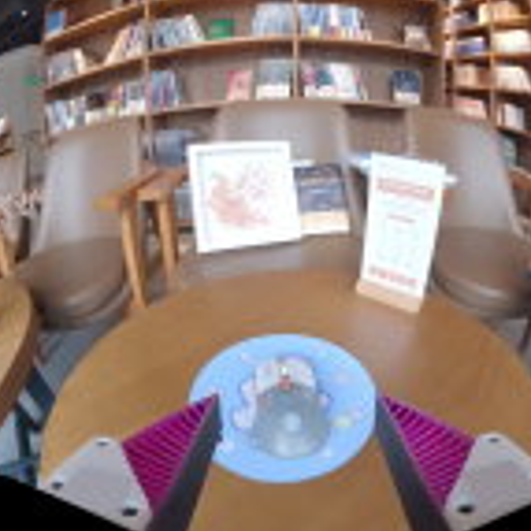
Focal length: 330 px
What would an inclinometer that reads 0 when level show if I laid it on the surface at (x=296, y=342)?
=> approximately 0 deg
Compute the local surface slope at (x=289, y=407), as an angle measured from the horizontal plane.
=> approximately 2 deg
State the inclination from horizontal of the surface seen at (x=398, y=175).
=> approximately 89 deg
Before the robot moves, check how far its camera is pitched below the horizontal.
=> approximately 29 deg
